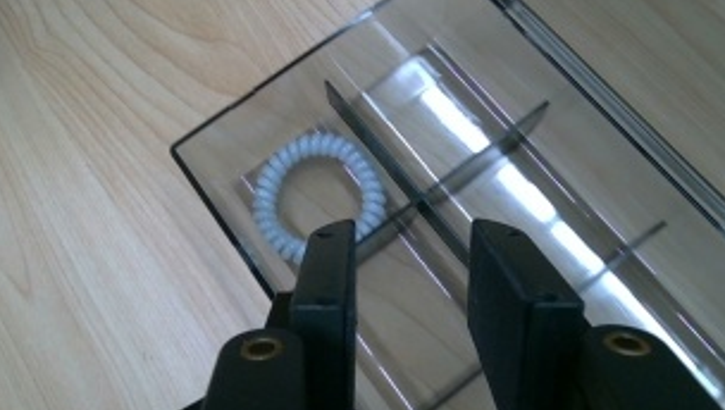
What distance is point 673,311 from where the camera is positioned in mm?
189

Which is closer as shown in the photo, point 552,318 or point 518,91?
point 552,318

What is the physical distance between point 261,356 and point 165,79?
20.3 centimetres

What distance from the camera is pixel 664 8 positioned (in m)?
0.23

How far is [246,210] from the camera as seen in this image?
216 mm

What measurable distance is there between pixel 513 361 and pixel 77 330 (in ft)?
0.63

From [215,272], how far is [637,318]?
0.16 metres

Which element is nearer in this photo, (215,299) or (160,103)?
(215,299)

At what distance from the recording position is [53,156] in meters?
0.23

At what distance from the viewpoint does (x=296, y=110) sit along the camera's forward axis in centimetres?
22.8

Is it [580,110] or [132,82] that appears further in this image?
[132,82]

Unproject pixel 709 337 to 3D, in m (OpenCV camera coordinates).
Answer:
(0.127, 0.049, 0.185)

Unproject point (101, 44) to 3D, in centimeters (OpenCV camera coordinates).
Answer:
(-12.3, -7.6, 24.9)

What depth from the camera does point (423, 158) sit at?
0.708 feet

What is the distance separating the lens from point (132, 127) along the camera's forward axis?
234 mm

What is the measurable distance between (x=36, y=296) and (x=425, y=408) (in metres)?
0.17

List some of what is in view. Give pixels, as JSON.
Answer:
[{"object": "pale coiled hair tie", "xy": [320, 196]}, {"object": "clear plastic organizer box", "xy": [630, 299]}]

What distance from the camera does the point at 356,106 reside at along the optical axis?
225 mm
